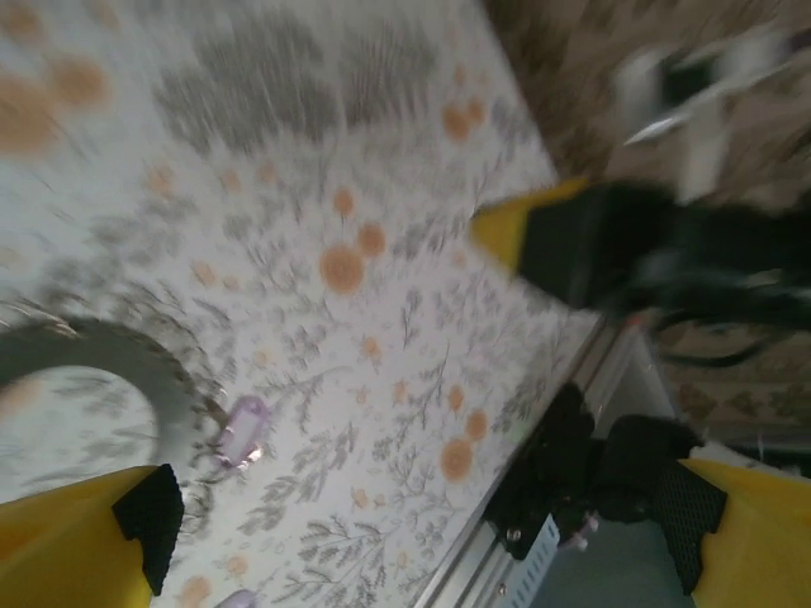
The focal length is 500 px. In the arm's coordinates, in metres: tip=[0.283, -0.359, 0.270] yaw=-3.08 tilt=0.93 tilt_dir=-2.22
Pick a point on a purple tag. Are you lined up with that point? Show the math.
Purple tag: at (241, 431)
Spot straight below the gripper: (127, 435)
Offset right in the picture ≈ 0.067 m
Offset up in the picture ≈ 0.000 m
Picture right, in the arm's axes = (cos(yaw), sin(yaw)) = (cos(-3.08), sin(-3.08)) = (-0.998, -0.062)
Picture up, in the arm's axes = (-sin(yaw), cos(yaw)) = (0.062, -0.998)
Move = offset right × picture right + offset up × picture up = 0.067 × (-0.998, -0.062) + 0.000 × (0.062, -0.998) = (-0.067, -0.004) m
Goal = tip + move = (0.283, -0.359) + (-0.067, -0.004) = (0.216, -0.363) m
Length of the move = √((-0.067)² + (-0.004)²) = 0.067 m
Lined up (within 0.02 m)? 0.067 ≥ 0.02, so no
